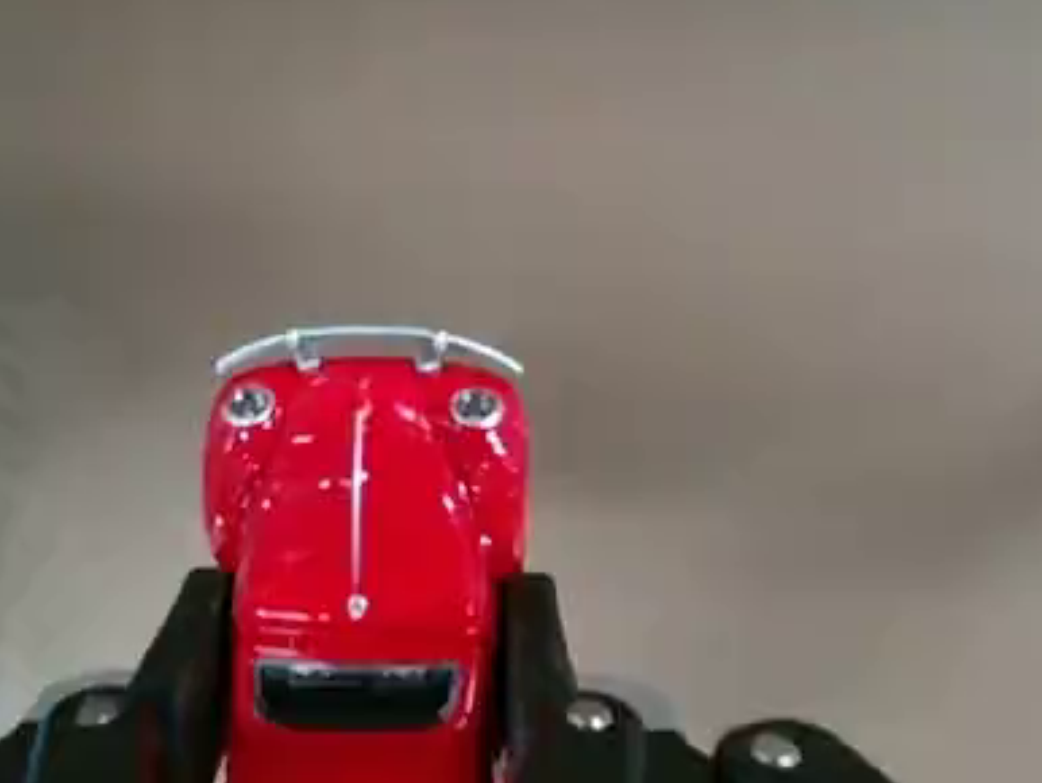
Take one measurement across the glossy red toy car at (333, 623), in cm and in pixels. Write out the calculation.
Actual span ≈ 3.2 cm
Endpoints: (236, 623), (495, 623)
Apparent span = 495 - 236 = 259 px
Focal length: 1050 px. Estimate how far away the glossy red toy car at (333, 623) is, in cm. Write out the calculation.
Depth = focal length × actual span / apparent span = 1050 × 3.2 / 259 = 13.0 cm
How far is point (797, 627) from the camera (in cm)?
46.9
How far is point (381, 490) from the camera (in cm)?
13.7
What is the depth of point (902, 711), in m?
0.48
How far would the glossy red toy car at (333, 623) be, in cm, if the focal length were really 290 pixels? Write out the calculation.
Depth = focal length × actual span / apparent span = 290 × 3.2 / 259 = 3.6 cm
